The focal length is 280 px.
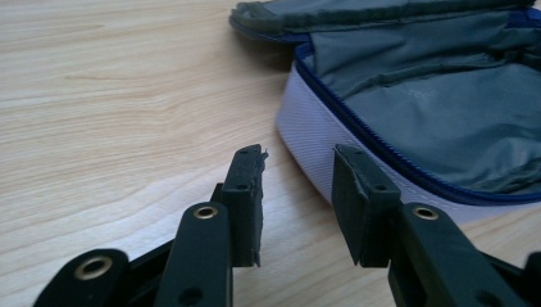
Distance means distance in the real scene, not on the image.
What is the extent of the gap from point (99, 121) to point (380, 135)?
15.6 cm

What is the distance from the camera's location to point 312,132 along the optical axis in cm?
11.5

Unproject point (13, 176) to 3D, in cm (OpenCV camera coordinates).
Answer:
(-12.3, 1.1, 13.2)

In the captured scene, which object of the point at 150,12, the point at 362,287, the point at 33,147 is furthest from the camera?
the point at 150,12

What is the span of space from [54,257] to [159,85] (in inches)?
4.28

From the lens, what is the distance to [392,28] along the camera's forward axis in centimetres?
17.5

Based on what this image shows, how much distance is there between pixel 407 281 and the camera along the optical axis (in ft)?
0.218

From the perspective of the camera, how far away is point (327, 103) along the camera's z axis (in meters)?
0.096

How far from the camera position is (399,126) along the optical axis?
0.157m

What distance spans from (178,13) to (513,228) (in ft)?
0.876

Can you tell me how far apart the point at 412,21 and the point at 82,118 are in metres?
0.209

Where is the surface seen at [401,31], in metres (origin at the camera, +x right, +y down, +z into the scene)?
(0.084, -0.078, 0.177)

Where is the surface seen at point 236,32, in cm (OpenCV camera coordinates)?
(-2.7, -9.6, 22.1)

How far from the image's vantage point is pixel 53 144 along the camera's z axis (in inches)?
5.68

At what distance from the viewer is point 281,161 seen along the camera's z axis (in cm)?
15.0

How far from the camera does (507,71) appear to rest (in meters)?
0.200

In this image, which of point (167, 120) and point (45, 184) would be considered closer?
point (45, 184)

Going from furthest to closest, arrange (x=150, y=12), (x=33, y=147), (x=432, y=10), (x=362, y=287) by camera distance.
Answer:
1. (x=150, y=12)
2. (x=432, y=10)
3. (x=33, y=147)
4. (x=362, y=287)

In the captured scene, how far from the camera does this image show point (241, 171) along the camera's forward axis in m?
0.086

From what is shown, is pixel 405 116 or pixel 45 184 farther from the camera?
pixel 405 116

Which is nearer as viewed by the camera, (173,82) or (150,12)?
(173,82)

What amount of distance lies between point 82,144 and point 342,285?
0.145m

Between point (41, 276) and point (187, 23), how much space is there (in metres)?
0.192
